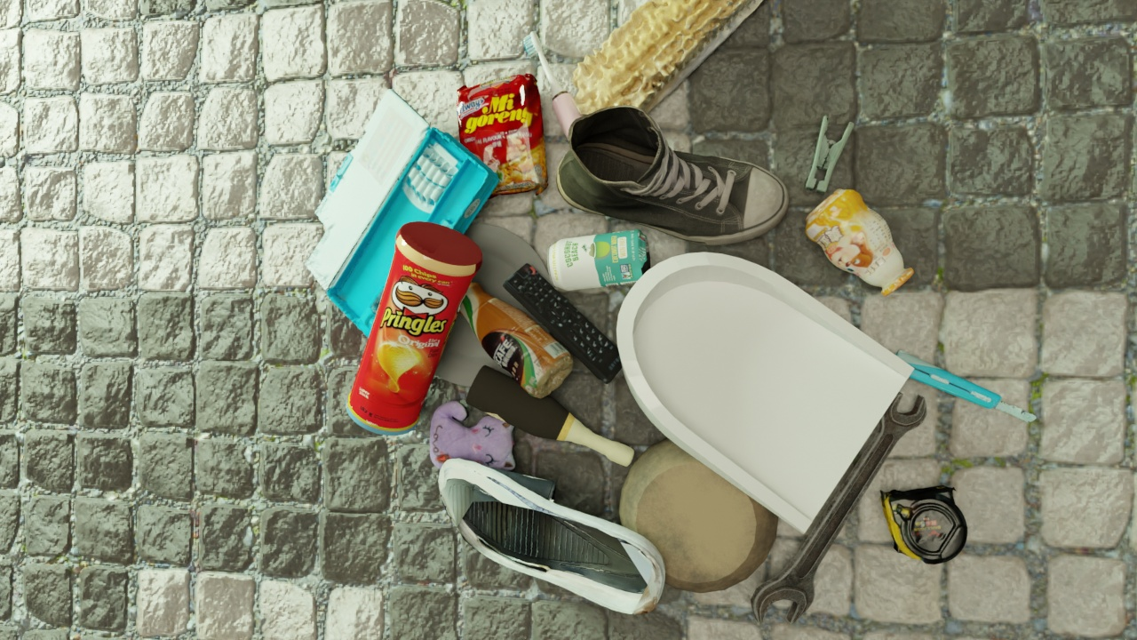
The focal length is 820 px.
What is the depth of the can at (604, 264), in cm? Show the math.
Opposite edges: (547, 267), (649, 254)
True size across the view: about 10.7 cm
Size in the image = sqrt((649 - 547)^2 + (267 - 254)^2) = 103 px
Depth = focal length * true size / size in the image = 820 * 10.7 / 103 = 85.2 cm
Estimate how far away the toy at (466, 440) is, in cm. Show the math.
Opposite edges: (428, 440), (513, 440)
True size across the view: about 9.2 cm
Size in the image = 513 - 428 = 85 px
Depth = focal length * true size / size in the image = 820 * 9.2 / 85 = 88.8 cm
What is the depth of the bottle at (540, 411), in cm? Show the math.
Opposite edges: (471, 382), (632, 461)
True size across the view: about 18.9 cm
Size in the image = sqrt((632 - 471)^2 + (461 - 382)^2) = 179 px
Depth = focal length * true size / size in the image = 820 * 18.9 / 179 = 86.6 cm
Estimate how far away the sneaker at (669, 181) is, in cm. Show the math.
Opposite edges: (568, 148), (787, 209)
True size across the view: about 22.0 cm
Size in the image = sqrt((787 - 568)^2 + (209 - 148)^2) = 227 px
Depth = focal length * true size / size in the image = 820 * 22.0 / 227 = 79.5 cm
